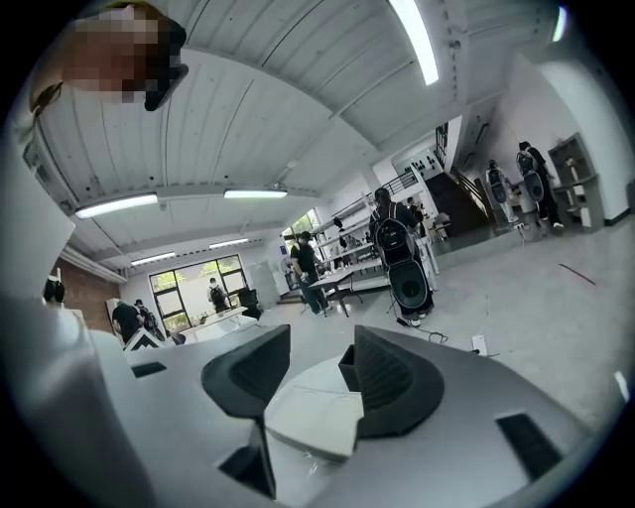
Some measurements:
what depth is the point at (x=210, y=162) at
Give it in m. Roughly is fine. 1.66
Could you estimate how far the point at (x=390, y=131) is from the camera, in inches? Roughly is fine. 89
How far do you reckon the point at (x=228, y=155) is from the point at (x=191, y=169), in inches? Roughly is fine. 23
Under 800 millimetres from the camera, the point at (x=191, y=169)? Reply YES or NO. NO.
